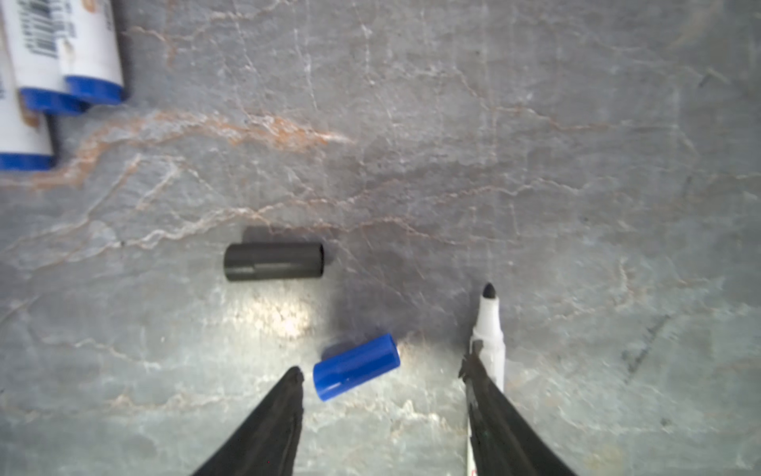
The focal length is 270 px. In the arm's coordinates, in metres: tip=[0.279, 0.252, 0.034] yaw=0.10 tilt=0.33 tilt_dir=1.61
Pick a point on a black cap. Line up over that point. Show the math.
Black cap: pixel (274, 262)
Spot straight below the gripper: (381, 359)
Error right in the picture ≈ -0.039 m
Error up in the picture ≈ 0.038 m
Picture right, in the arm's axes = (cos(yaw), sin(yaw)) = (cos(0.10), sin(0.10)) = (0.995, 0.100)
Picture up, in the arm's axes = (-sin(yaw), cos(yaw)) = (-0.100, 0.995)
Move = error right · picture right + error up · picture up = -0.039 · (0.995, 0.100) + 0.038 · (-0.100, 0.995) = (-0.043, 0.034) m
New position = tip + move = (0.279, 0.252) + (-0.043, 0.034) = (0.236, 0.286) m
Distance to move = √((-0.043)² + 0.034²) = 0.055 m
Lined up to begin with (within 0.02 m)? 0.055 ≥ 0.02, so no
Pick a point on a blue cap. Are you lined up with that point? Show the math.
Blue cap: pixel (356, 367)
Spot straight below the gripper: (381, 359)
Error right in the picture ≈ -0.010 m
Error up in the picture ≈ -0.003 m
Picture right, in the arm's axes = (cos(yaw), sin(yaw)) = (cos(0.10), sin(0.10)) = (0.995, 0.100)
Picture up, in the arm's axes = (-sin(yaw), cos(yaw)) = (-0.100, 0.995)
Move = error right · picture right + error up · picture up = -0.010 · (0.995, 0.100) + (-0.003) · (-0.100, 0.995) = (-0.010, -0.004) m
New position = tip + move = (0.279, 0.252) + (-0.010, -0.004) = (0.269, 0.248) m
Distance to move = √((-0.010)² + (-0.004)²) = 0.011 m
Lined up (within 0.02 m)? 0.011 < 0.02, so yes
